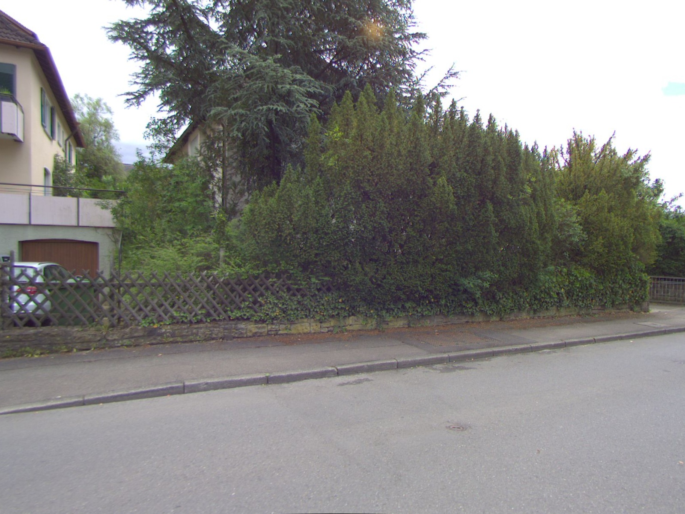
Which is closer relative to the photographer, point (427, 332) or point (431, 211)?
point (427, 332)

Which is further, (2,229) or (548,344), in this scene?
(2,229)

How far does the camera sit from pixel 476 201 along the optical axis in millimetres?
8965

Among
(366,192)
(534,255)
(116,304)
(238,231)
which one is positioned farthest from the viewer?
(534,255)

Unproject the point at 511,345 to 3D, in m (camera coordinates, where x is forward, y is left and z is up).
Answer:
(7.52, -3.01, -1.51)

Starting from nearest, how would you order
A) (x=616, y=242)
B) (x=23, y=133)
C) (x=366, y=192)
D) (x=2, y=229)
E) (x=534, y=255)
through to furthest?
1. (x=366, y=192)
2. (x=534, y=255)
3. (x=616, y=242)
4. (x=2, y=229)
5. (x=23, y=133)

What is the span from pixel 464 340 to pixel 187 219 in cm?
617

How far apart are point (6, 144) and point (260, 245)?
12.4 meters

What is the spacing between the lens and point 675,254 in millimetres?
17133

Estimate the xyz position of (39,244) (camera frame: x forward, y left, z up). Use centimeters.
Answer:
(1362, 984, 37)

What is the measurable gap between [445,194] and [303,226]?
2623 mm

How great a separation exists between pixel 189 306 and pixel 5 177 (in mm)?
11911

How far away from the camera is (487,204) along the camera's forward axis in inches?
330

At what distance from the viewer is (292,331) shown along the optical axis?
24.5 ft

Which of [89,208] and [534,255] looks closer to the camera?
[534,255]

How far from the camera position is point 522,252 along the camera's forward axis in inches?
389

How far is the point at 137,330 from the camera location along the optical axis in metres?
6.47

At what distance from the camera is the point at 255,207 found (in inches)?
288

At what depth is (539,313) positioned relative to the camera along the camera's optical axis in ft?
35.3

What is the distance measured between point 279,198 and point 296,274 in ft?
4.37

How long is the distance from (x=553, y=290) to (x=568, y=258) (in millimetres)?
956

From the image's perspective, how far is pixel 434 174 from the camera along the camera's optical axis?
308 inches

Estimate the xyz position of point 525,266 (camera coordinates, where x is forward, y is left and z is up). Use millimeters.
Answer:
(9991, -4307, -214)
